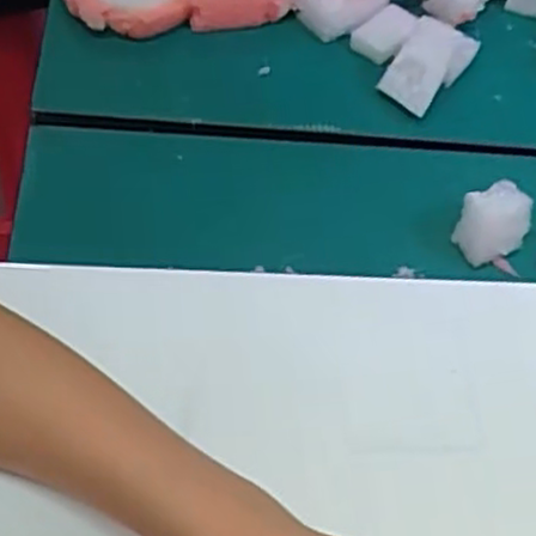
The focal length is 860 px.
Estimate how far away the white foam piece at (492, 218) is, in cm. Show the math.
Edge pixels: (493, 183), (493, 263)
True span ≈ 4.2 cm
Span in the image = 263 − 183 = 80 px
Depth = focal length × true span / span in the image = 860 × 4.2 / 80 = 45.1 cm
